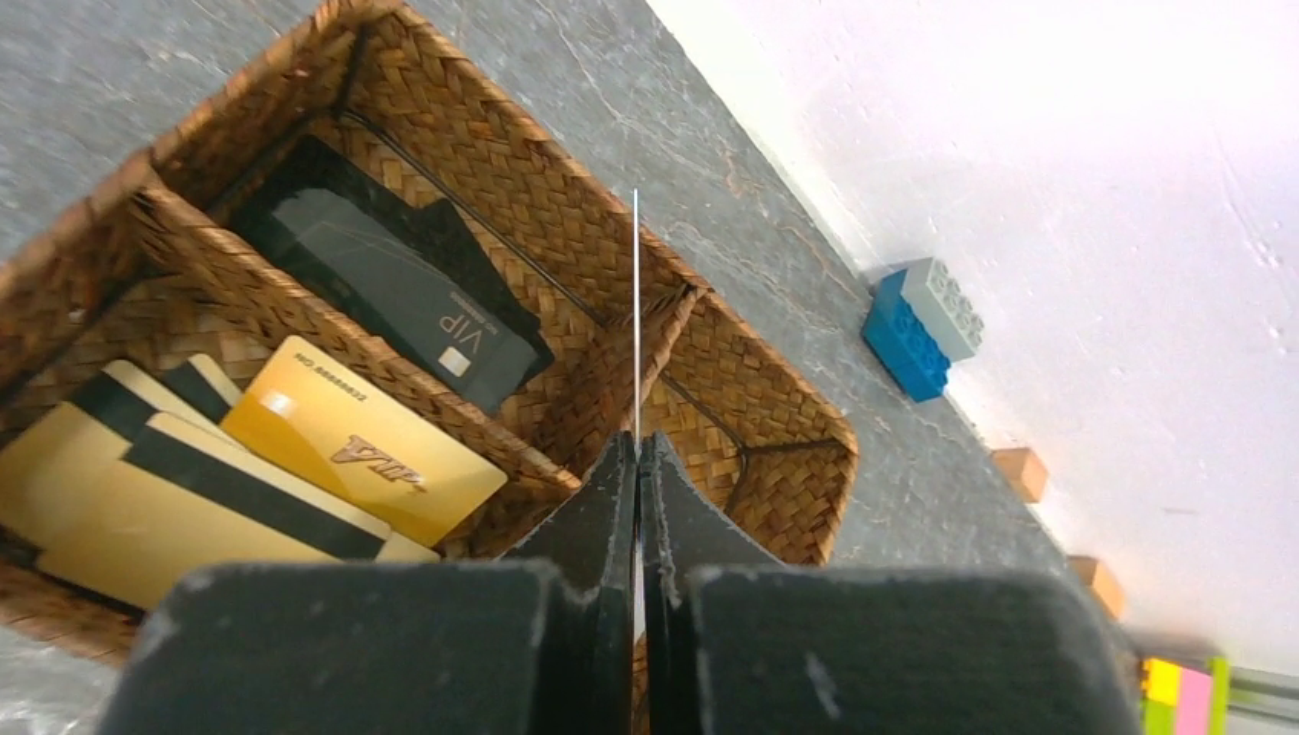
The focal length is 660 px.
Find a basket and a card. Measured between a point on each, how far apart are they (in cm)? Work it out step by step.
Basket: pixel (137, 284), depth ≈ 21.7 cm
Card: pixel (313, 417), depth ≈ 21.9 cm
Difference across the image ≈ 7.3 cm
Depth difference = 21.9 − 21.7 = 0.2 cm
Total distance = √(difference across the image² + depth difference²) = √(7.3² + 0.2²) = 7.3 cm
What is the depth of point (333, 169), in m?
0.260
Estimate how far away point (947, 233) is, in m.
0.411
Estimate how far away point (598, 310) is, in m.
0.311
